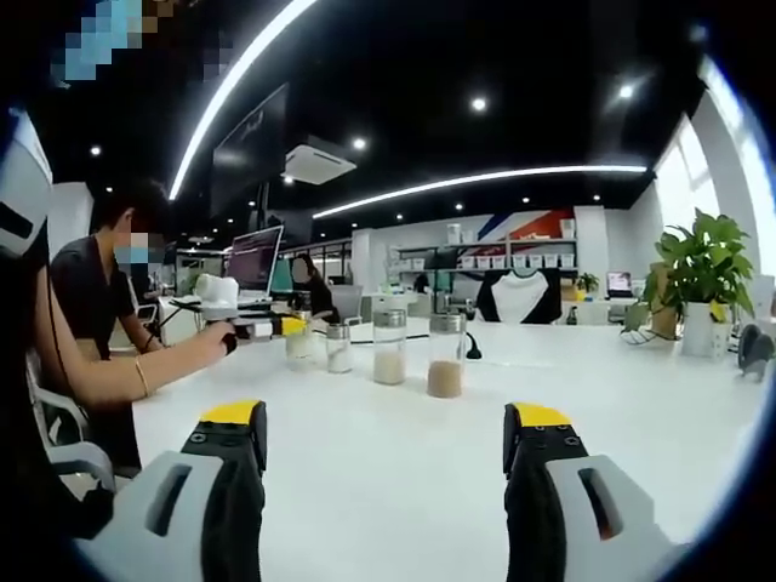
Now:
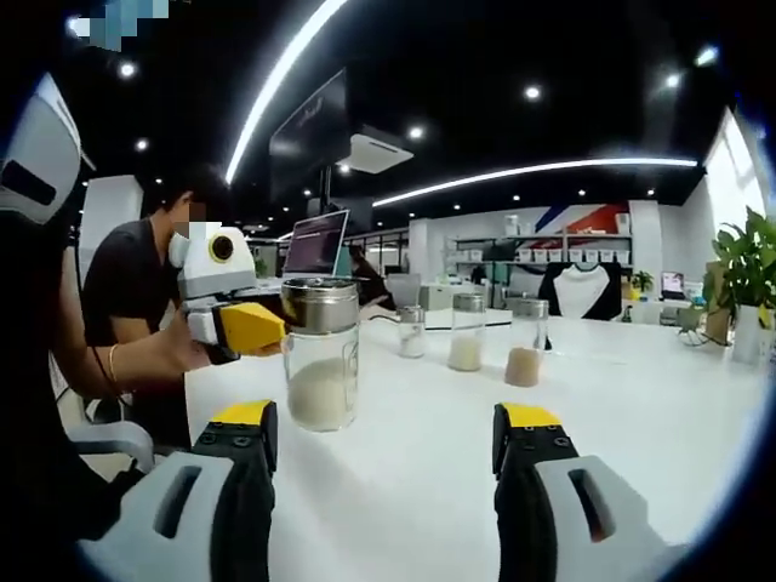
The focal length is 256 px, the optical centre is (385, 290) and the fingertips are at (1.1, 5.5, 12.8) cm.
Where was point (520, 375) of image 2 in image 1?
[443, 387]
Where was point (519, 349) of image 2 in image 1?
[439, 362]
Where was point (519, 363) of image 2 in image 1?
[440, 375]
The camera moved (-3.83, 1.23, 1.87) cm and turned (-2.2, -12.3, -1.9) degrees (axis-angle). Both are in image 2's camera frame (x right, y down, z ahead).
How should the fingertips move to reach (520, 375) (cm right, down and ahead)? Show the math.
Match in image 1: (443, 387)
Lens distortion: too large to triangulate
Depth by eye: about 30.6 cm
Right of the camera: about 18.9 cm
Down from the camera: about 11.8 cm
From the fingertips = (right, down, depth) - fingertips = (18.9, 11.8, 30.6) - (1.1, 5.5, 12.8) = (17.8, 6.3, 17.8) cm
Is that point where the fingertips would close? no
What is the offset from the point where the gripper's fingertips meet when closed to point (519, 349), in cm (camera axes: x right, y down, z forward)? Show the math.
Match in image 1: (439, 362)
Lens distortion: too large to triangulate
Depth by eye: about 31.1 cm
Right of the camera: about 18.5 cm
Down from the camera: about 8.2 cm
From the fingertips = (right, down, depth) - fingertips = (18.5, 8.2, 31.1) - (1.1, 5.5, 12.8) = (17.4, 2.7, 18.3) cm
Is that point where the fingertips would close? no
